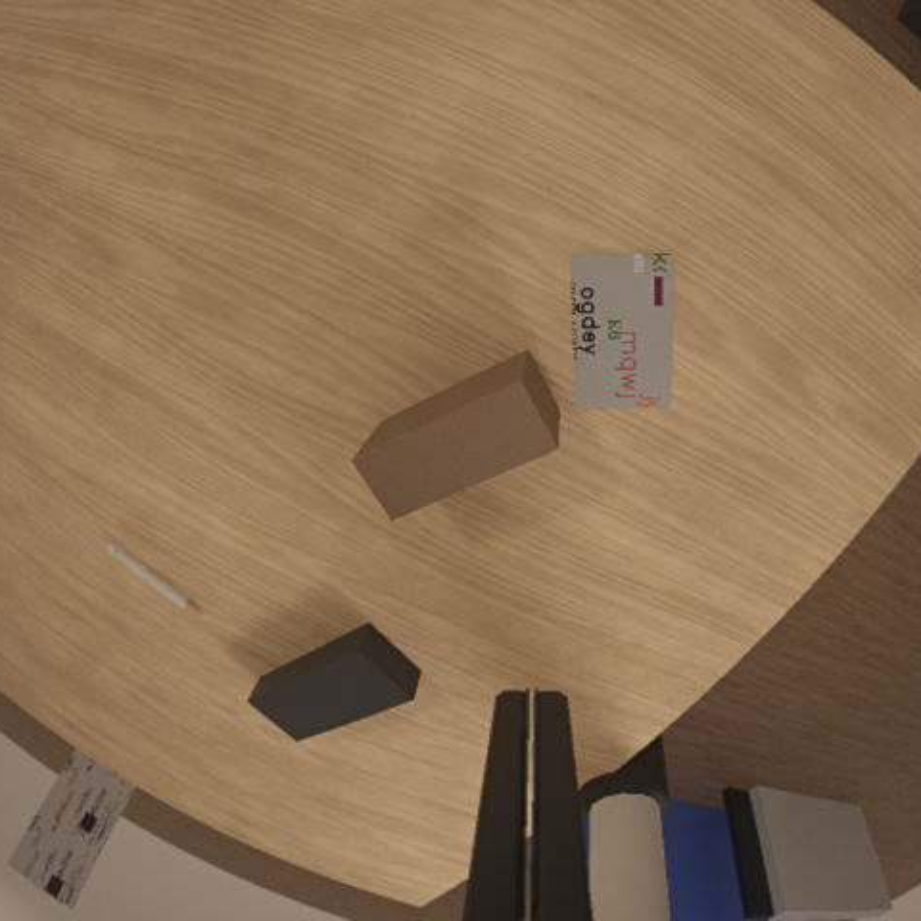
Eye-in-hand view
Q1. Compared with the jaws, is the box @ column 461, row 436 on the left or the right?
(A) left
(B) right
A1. (A)

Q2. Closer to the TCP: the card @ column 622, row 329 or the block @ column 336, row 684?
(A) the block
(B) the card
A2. (B)

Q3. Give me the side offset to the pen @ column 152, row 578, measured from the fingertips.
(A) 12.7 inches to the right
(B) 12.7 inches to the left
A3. (B)

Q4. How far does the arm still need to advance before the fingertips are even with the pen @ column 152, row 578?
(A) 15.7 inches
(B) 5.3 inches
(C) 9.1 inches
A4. (C)

